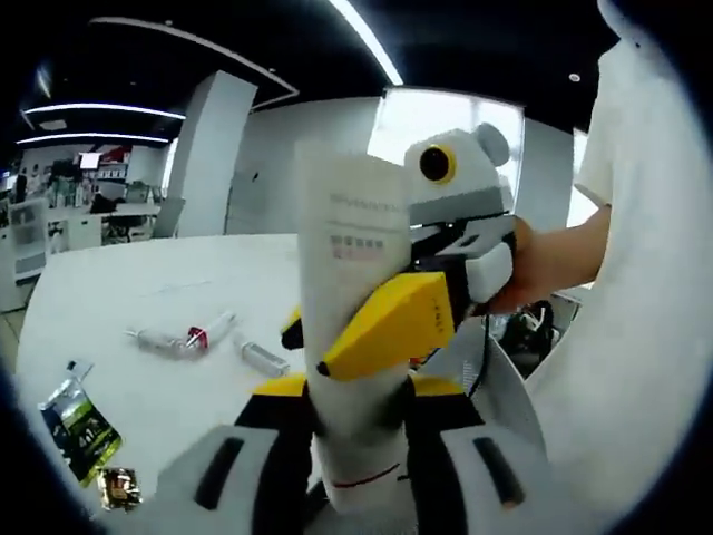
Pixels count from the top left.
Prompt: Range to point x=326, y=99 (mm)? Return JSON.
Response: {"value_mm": 2752}

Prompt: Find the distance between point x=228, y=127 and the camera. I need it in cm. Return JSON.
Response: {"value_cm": 234.5}

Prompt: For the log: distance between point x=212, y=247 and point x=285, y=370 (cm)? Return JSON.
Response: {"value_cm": 85.2}

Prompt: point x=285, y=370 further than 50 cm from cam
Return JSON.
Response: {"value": false}

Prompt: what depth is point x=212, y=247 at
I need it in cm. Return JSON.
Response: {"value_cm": 91.9}

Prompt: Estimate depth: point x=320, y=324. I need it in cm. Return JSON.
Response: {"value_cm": 7.9}

